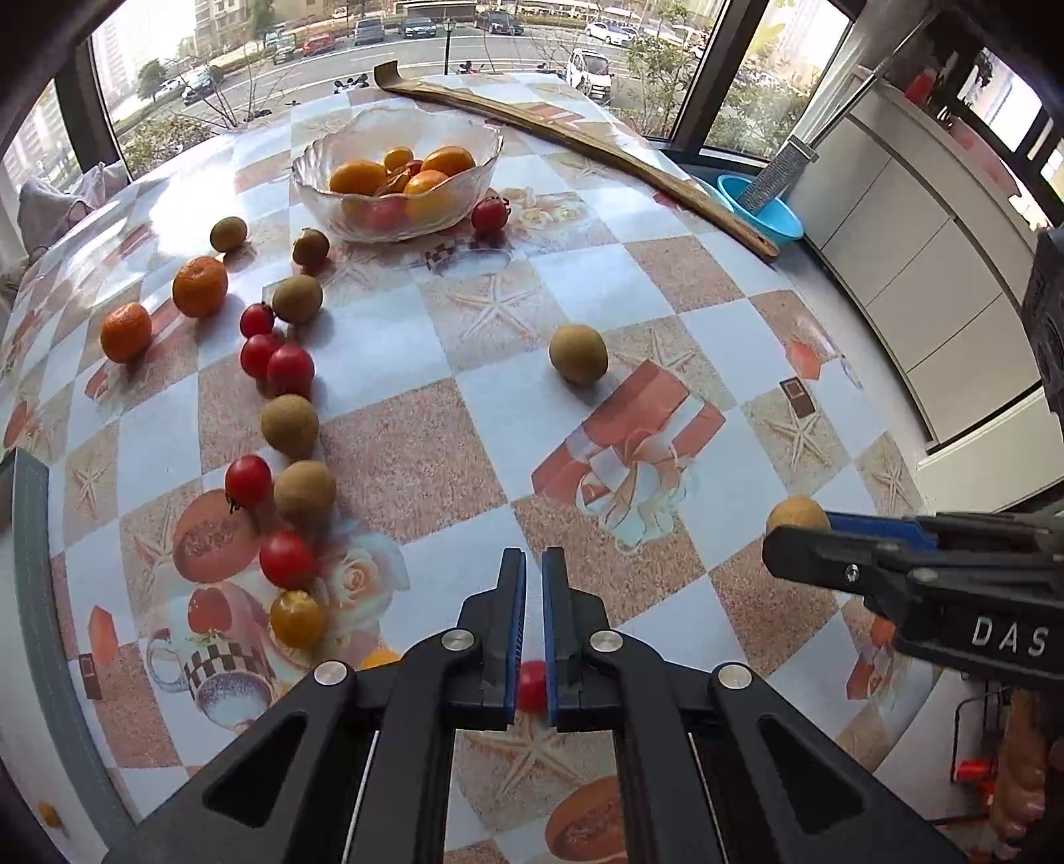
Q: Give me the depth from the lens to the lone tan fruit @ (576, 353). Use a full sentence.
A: Looking through the camera, the lone tan fruit @ (576, 353) is about 17.2 cm away.
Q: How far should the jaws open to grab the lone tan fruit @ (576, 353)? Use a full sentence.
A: The width of the lone tan fruit @ (576, 353) is 2.5 cm.
